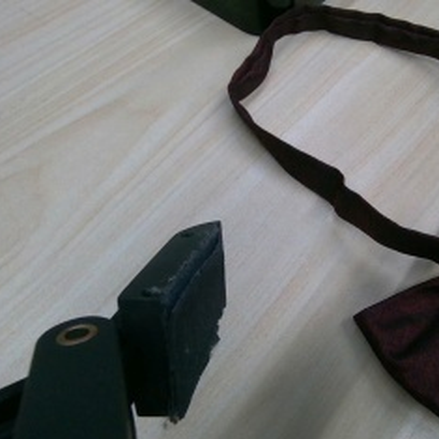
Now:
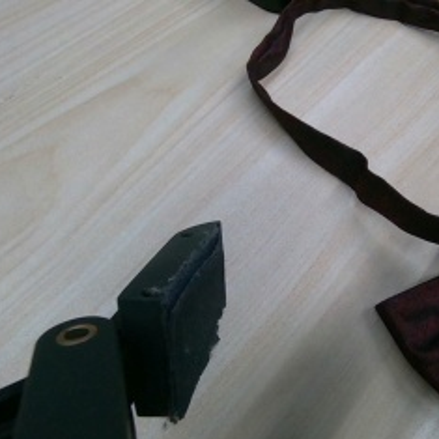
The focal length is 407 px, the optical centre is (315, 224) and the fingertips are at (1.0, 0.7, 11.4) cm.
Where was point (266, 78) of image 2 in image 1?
[246, 98]
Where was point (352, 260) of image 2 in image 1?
[331, 273]
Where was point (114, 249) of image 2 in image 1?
[100, 266]
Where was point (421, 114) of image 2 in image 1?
[396, 131]
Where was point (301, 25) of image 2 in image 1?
[280, 47]
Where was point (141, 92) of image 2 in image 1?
[125, 113]
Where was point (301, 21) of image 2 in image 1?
[280, 43]
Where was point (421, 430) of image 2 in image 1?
[399, 435]
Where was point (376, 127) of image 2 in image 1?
[353, 144]
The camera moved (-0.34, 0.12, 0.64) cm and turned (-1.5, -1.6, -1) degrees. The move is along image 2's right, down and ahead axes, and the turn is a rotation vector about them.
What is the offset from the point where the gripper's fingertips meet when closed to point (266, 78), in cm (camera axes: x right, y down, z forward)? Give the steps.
Match in image 1: (246, 98)
Lens distortion: small
With the camera's turn undone = (246, 98) rotated by (1.5, 1.6, 1) degrees = (259, 86)
Shift in y = 86 − 78 = 8 px, too small to triangulate
Depth ≈ 18.1 cm
Right of the camera = (x − centre x) × depth ÷ focal length = (266 − 315) × 18.1 ÷ 407 = -2.2 cm
Down from the camera = (y − centre y) × depth ÷ focal length = (78 − 224) × 18.1 ÷ 407 = -6.5 cm
From the fingertips = (right, down, depth) − fingertips = (-2.2, -6.5, 18.1) − (1.0, 0.7, 11.4) = (-3.2, -7.2, 6.7) cm
If I closed now, would that point be between the fingertips? no
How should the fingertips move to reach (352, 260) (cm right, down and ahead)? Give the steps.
Match in image 1: (331, 273)
Lens distortion: small
With the camera's turn undone = (331, 273) rotated by (1.5, 1.6, 1) degrees = (342, 263)
Shift in x = 342 − 352 = -10 px
Pixels from centre = 342 − 315 = 27 px
Depth = (focal length × move right − pixels from centre × move ahead) ÷ shift = (407 × (-0.34) − 27 × 0.64) ÷ (-10) = (-138.38 − 17.28) ÷ (-10) = -155.66 ÷ (-10) = 15.6 cm
Right of the camera = (x − centre x) × depth ÷ focal length = (352 − 315) × 15.6 ÷ 407 = 1.4 cm
Down from the camera = (y − centre y) × depth ÷ focal length = (260 − 224) × 15.6 ÷ 407 = 1.4 cm
From the fingertips = (right, down, depth) − fingertips = (1.4, 1.4, 15.6) − (1.0, 0.7, 11.4) = (0.4, 0.7, 4.2) cm
If I closed now, would that point be between the fingertips? no
